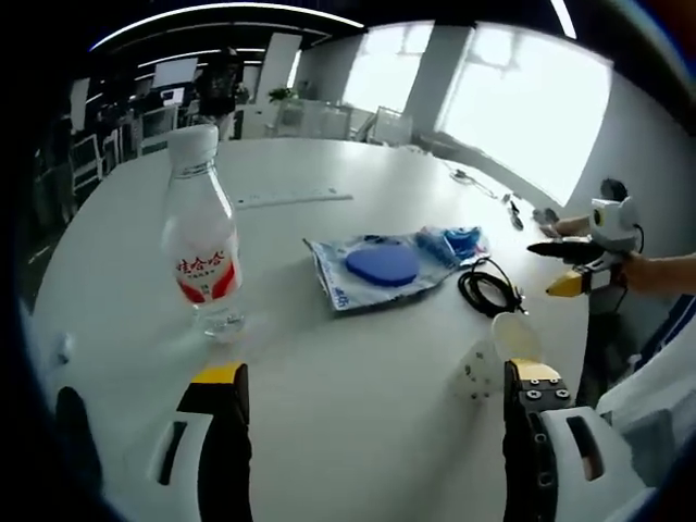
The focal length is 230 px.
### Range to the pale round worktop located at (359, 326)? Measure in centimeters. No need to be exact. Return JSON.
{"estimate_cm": 24}

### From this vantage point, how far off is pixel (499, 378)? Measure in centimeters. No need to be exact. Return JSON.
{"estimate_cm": 15}

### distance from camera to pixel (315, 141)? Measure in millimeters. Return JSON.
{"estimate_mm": 839}

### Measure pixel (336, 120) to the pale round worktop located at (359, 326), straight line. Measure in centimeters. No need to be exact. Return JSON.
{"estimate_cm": 205}

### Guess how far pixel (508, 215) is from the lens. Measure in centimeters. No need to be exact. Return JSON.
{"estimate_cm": 78}

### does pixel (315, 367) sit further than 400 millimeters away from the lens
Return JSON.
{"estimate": false}

